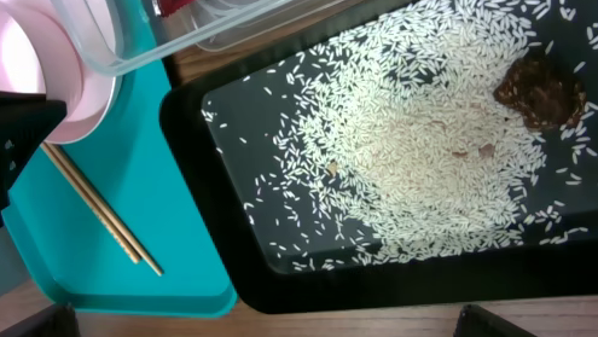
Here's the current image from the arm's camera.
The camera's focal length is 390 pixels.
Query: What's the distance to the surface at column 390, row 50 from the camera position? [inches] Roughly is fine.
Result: Looks like 10 inches.
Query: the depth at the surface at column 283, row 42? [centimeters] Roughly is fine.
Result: Approximately 26 centimeters.
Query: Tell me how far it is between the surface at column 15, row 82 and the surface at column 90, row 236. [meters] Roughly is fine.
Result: Roughly 0.18 meters.
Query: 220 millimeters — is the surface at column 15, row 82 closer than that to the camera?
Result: no
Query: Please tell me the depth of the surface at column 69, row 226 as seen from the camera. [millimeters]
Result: Somewhere near 415 millimeters.
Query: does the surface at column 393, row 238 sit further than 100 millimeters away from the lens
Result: yes
